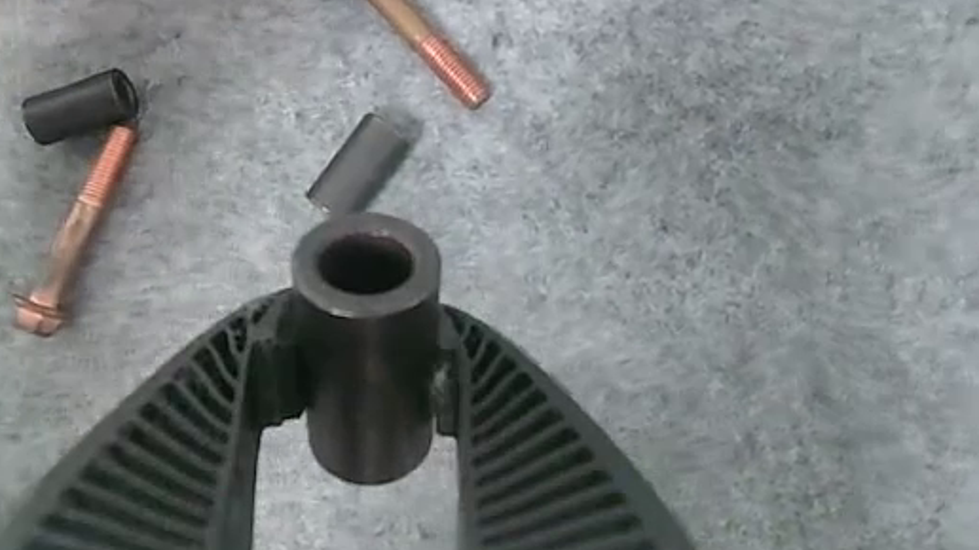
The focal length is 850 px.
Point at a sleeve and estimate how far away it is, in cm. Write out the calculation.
Pixel: (80, 107)
Opposite edges: (26, 124), (135, 91)
Size in the image = √((135 - 26)² + (124 - 91)²) = 114 px
Physical size ≈ 3.7 cm
Distance = focal length · physical size / size in the image = 850 · 3.7 / 114 = 27.6 cm
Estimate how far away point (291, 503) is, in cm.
26.7
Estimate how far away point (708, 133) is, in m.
0.270
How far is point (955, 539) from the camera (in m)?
0.237
